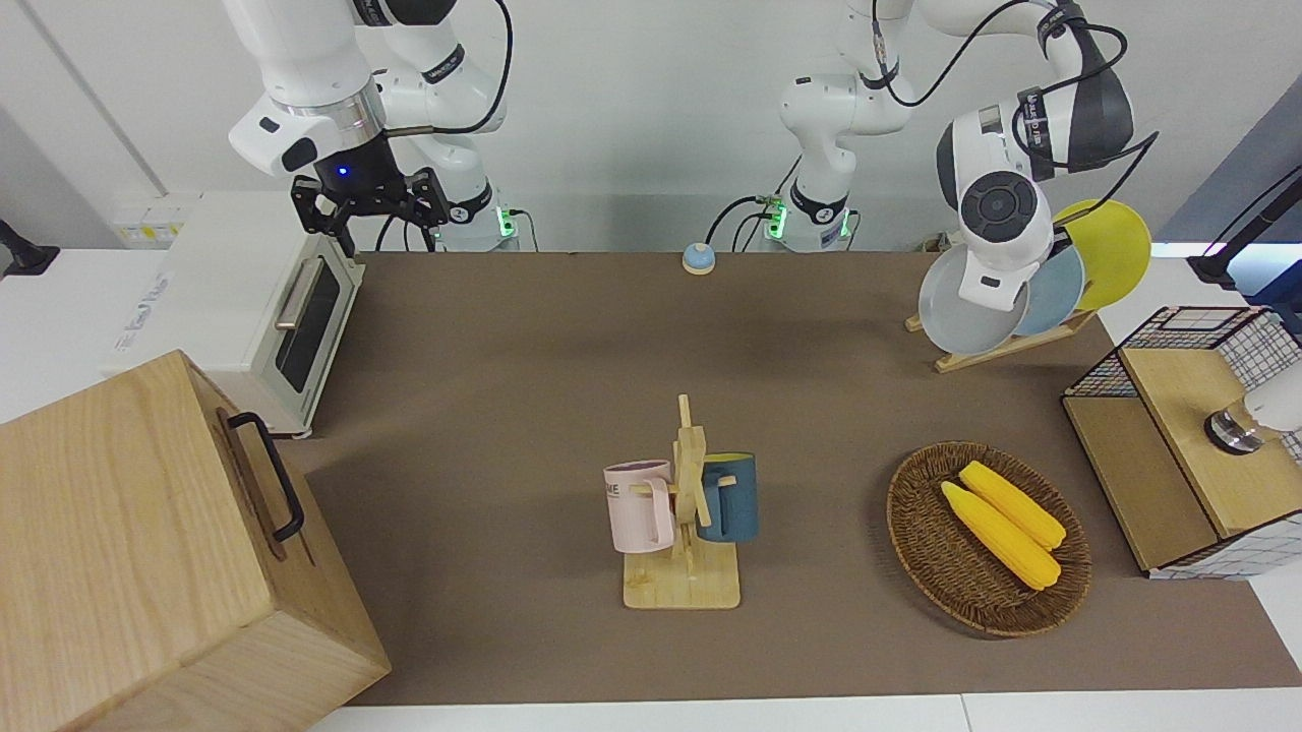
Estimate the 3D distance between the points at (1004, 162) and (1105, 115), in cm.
9.5
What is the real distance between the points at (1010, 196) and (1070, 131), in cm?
9.3
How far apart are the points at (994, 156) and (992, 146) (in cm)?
1.4
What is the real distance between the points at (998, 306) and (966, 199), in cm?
18.5
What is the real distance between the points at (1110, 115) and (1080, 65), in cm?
7.1
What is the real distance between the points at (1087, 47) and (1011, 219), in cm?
20.5
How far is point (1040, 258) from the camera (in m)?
0.742
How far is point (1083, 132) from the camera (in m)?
0.634
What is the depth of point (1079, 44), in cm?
65.8
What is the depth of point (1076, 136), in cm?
63.8
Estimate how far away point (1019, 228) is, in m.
0.639
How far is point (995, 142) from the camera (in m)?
0.668
